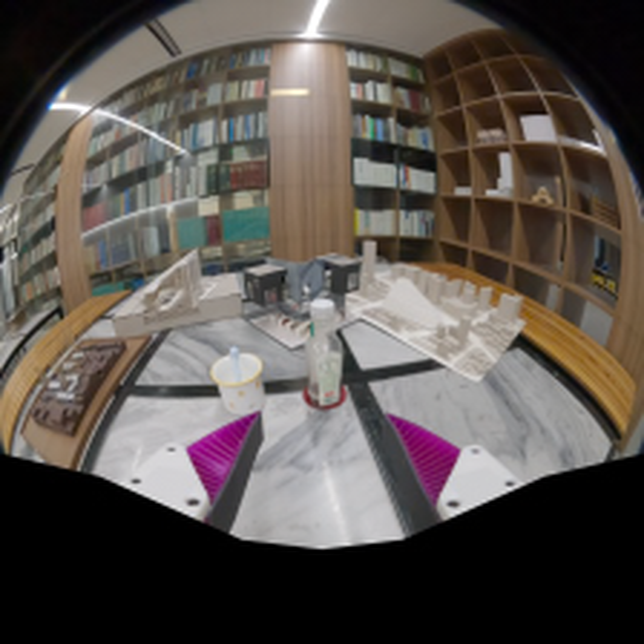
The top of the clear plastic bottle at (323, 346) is 20.8 cm above the tabletop.
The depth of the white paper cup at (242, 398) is 42.7 cm.
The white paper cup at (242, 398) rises 9.0 cm from the tabletop.
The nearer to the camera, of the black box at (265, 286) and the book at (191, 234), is the black box.
